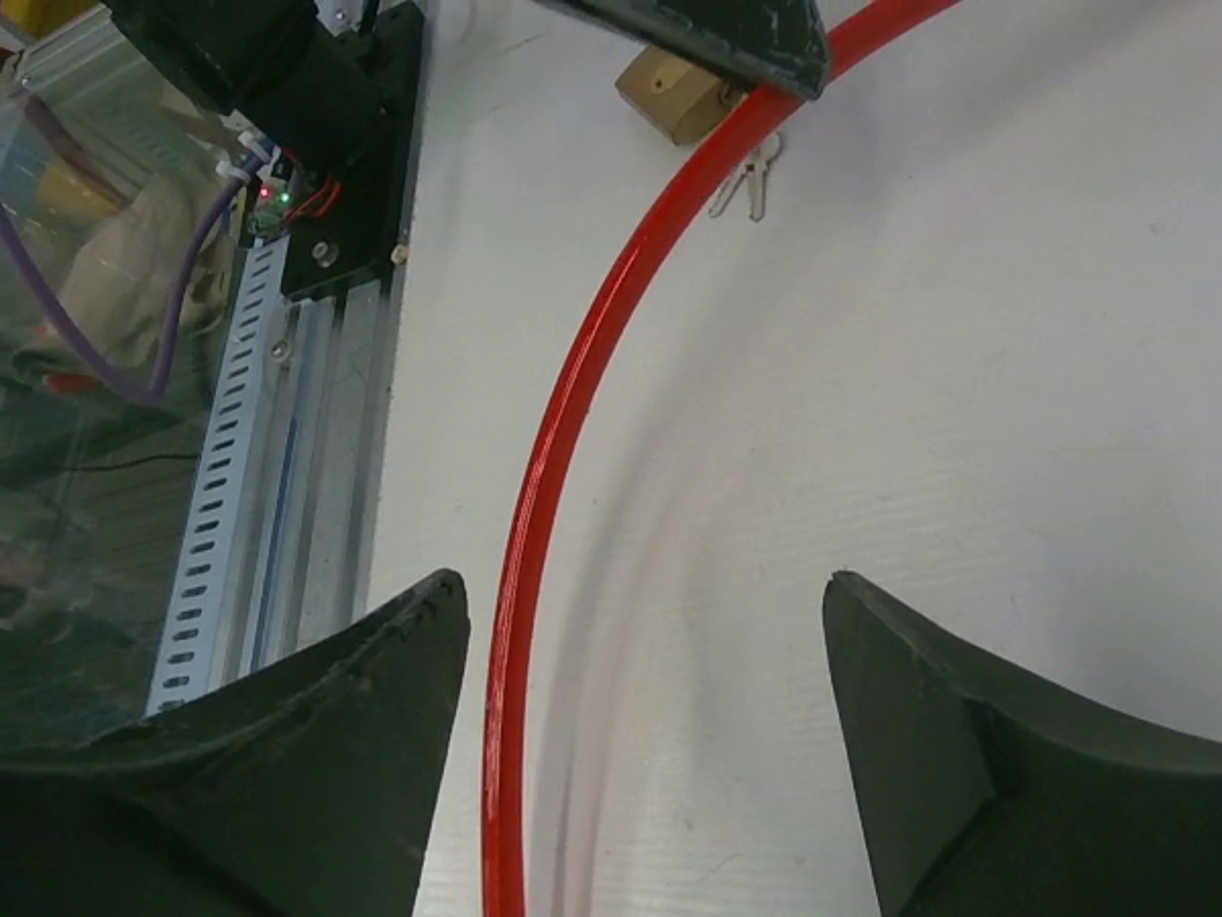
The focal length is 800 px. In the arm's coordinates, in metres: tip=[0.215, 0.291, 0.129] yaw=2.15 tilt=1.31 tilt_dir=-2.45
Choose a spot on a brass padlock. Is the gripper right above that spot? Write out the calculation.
Brass padlock: pixel (673, 92)
Going straight down, the gripper lands at: (795, 685)
Gap right in the picture: about -0.029 m
Gap up in the picture: about 0.247 m
Picture right, in the arm's axes = (cos(yaw), sin(yaw)) = (cos(2.15), sin(2.15)) = (-0.547, 0.837)
Picture up, in the arm's axes = (-sin(yaw), cos(yaw)) = (-0.837, -0.547)
Move = gap right * picture right + gap up * picture up = -0.029 * (-0.547, 0.837) + 0.247 * (-0.837, -0.547) = (-0.191, -0.159) m
Target = tip + move = (0.215, 0.291) + (-0.191, -0.159) = (0.024, 0.132) m
Length of the move = sqrt((-0.191)^2 + (-0.159)^2) = 0.249 m
Lined up (within 0.02 m)? 0.249 >= 0.02, so no
